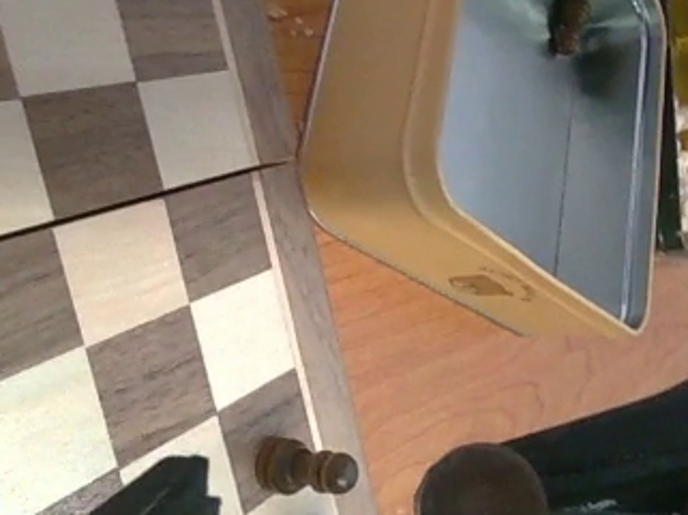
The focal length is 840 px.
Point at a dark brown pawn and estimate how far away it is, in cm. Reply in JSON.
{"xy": [290, 468], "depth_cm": 22.4}
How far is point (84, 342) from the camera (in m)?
0.19
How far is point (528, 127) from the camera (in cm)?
42.3
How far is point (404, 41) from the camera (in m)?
0.29
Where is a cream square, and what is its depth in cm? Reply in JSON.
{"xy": [33, 432], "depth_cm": 17.7}
